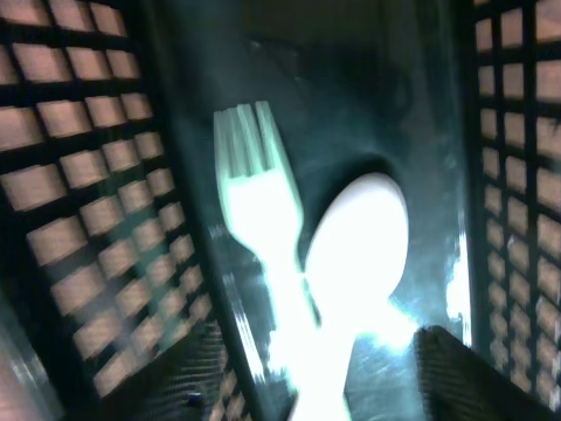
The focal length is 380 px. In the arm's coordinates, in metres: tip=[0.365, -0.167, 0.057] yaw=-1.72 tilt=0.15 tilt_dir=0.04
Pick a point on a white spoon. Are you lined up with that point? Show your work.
White spoon: pixel (357, 253)
Where the gripper would land: (316, 257)
Gap right in the picture ≈ 0.015 m
Gap up in the picture ≈ 0.002 m
Picture right, in the arm's axes = (cos(yaw), sin(yaw)) = (cos(-1.72), sin(-1.72)) = (-0.149, -0.989)
Picture up, in the arm's axes = (-sin(yaw), cos(yaw)) = (0.989, -0.149)
Move = gap right × picture right + gap up × picture up = 0.015 × (-0.149, -0.989) + 0.002 × (0.989, -0.149) = (0.000, -0.015) m
Target = tip + move = (0.365, -0.167) + (0.000, -0.015) = (0.365, -0.182) m
Length of the move = √(0.000² + (-0.015)²) = 0.015 m
Lined up (within 0.02 m)? 0.015 < 0.02, so yes
